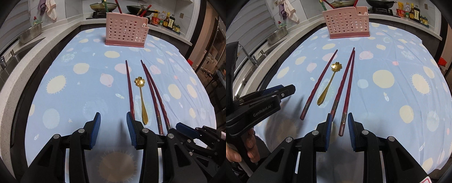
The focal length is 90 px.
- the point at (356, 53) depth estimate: 23.9 centimeters
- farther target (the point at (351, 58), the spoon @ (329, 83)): the point at (351, 58)
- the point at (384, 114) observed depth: 13.4 centimeters
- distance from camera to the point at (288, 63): 31.1 centimeters
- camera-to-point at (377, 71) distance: 18.8 centimeters
